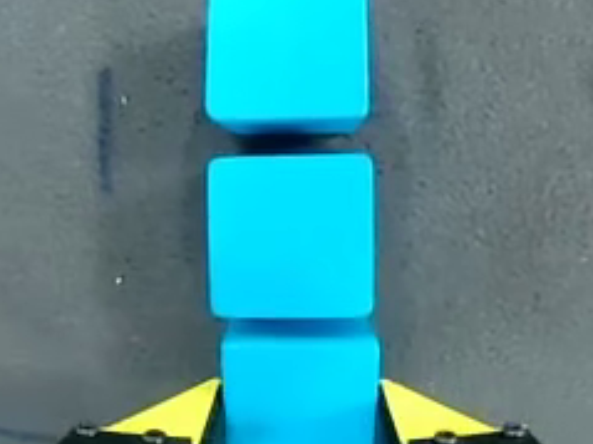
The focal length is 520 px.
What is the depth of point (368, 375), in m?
0.095
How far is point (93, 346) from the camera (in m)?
0.126
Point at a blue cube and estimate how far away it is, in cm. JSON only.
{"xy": [289, 28], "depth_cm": 9.3}
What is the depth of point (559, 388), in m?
0.121
